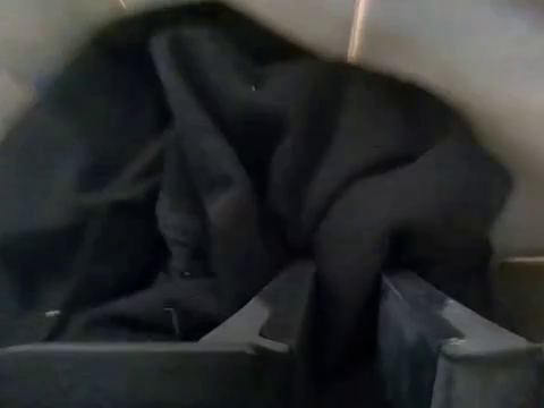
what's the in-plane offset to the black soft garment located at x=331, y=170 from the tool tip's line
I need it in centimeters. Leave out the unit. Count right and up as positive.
(-0.4, 3.0)

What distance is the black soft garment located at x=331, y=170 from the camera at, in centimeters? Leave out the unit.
10.2

